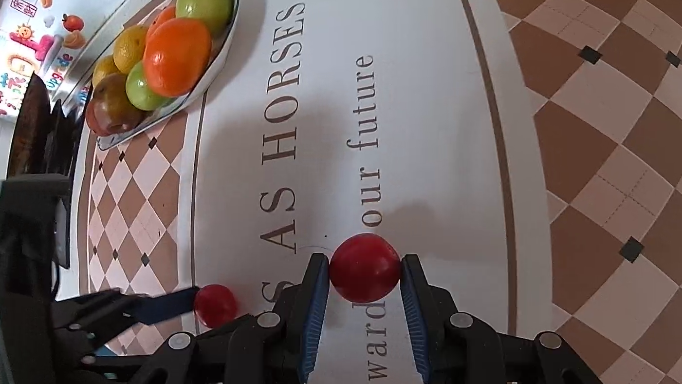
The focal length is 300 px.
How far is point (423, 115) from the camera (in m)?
0.166
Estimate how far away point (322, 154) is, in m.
0.183
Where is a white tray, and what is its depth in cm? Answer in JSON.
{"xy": [220, 47], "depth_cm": 19.6}
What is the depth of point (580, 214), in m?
0.128
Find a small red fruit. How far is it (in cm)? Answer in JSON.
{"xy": [364, 271], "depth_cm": 11.0}
